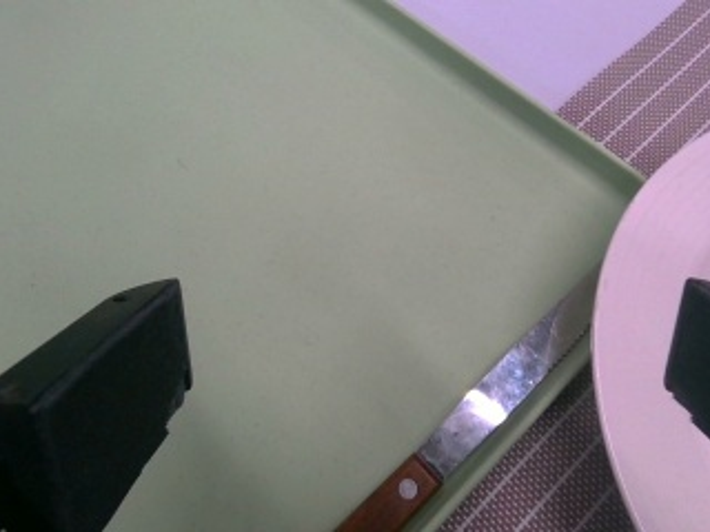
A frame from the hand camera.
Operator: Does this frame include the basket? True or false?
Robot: false
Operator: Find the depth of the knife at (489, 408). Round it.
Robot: 17 cm
